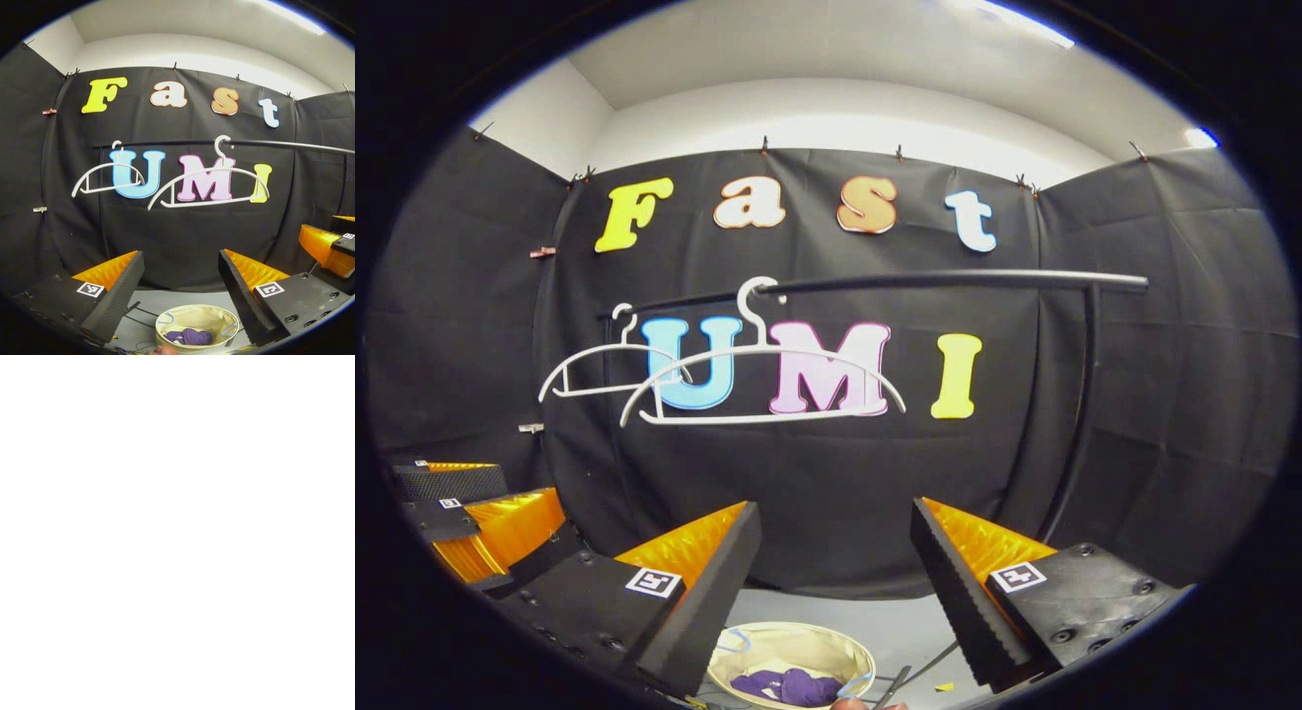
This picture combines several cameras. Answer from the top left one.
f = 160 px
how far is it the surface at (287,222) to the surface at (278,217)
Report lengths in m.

0.114 meters.

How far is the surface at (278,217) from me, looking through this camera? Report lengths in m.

1.033 meters.

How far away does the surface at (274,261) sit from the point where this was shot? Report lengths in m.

1.027 meters.

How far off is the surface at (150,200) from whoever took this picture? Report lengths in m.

0.908 meters.

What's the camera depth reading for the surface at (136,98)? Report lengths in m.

0.857 meters.

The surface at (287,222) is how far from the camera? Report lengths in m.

1.017 meters.

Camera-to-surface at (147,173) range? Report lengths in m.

0.913 meters.

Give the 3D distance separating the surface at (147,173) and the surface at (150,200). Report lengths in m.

0.178 meters.

